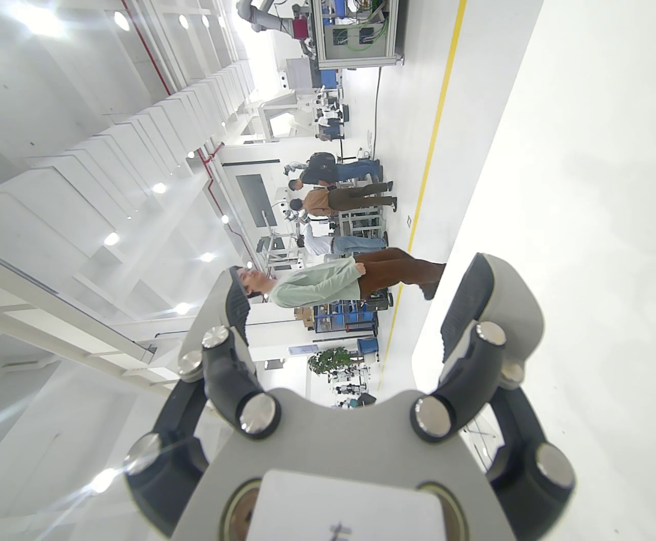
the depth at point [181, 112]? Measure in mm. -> 3452 mm
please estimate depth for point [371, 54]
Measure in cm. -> 245.3 cm
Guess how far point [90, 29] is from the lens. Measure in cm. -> 279.1 cm
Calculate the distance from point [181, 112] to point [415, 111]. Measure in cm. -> 345.9 cm
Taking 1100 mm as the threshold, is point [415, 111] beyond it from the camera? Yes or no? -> yes
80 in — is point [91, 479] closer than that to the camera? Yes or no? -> no
